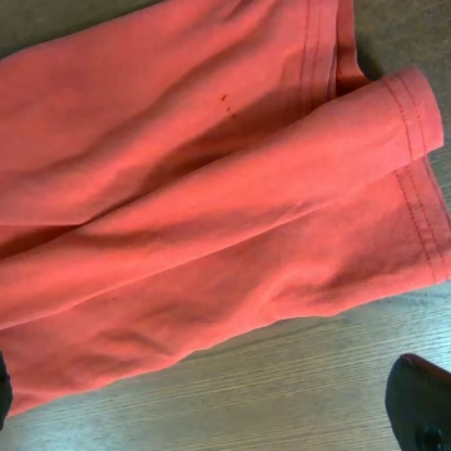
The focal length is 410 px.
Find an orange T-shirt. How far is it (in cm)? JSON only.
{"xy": [147, 192], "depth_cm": 25.7}
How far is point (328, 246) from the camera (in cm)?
24.6
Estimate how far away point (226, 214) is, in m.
0.244
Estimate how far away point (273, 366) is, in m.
0.270
